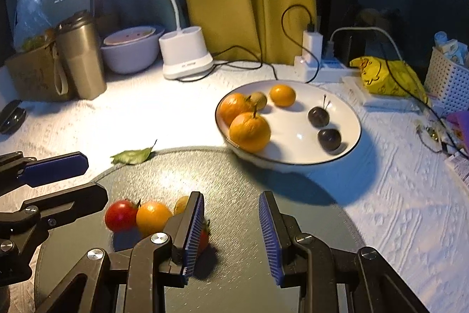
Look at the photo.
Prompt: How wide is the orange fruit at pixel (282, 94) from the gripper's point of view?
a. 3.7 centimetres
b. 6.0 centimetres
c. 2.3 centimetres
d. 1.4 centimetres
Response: a.

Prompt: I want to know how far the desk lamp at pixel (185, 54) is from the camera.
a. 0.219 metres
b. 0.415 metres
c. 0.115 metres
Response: b.

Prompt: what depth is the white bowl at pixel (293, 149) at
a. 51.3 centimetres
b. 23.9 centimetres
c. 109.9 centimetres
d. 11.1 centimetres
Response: b.

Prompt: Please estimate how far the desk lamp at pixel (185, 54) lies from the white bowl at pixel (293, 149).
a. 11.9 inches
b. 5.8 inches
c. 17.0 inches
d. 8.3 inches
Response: a.

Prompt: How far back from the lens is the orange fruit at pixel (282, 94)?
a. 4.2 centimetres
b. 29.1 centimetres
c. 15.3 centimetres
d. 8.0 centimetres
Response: b.

